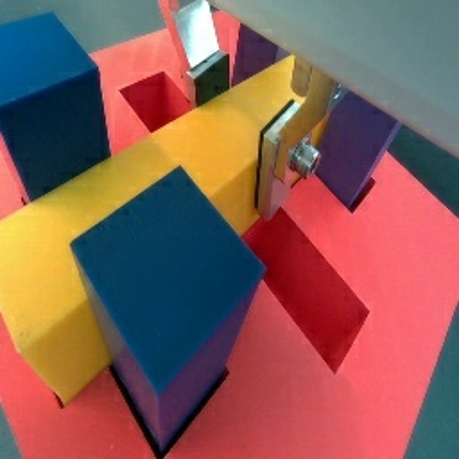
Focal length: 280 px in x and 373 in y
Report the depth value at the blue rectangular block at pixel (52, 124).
84 mm.
